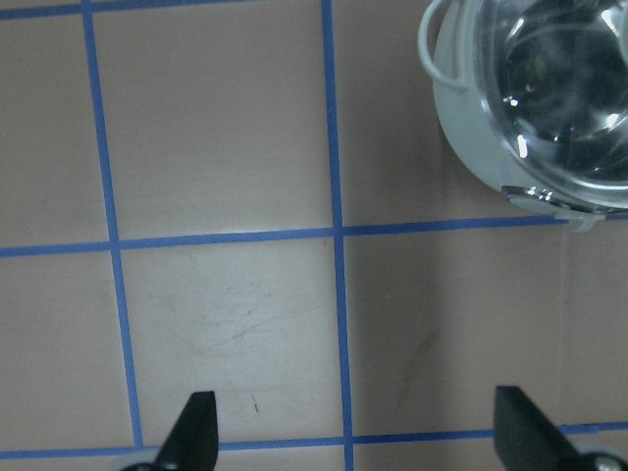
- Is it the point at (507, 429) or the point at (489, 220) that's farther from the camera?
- The point at (489, 220), by depth.
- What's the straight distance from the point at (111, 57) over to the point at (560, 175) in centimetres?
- approx 43.0 centimeters
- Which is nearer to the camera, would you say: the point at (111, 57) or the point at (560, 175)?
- That would be the point at (560, 175).
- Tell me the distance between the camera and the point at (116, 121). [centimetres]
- 46.6 centimeters from the camera.
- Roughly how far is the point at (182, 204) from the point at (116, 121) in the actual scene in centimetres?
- They're about 10.7 centimeters apart.
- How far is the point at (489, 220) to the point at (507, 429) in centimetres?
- Approximately 36.9 centimeters.
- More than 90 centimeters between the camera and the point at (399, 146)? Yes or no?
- no
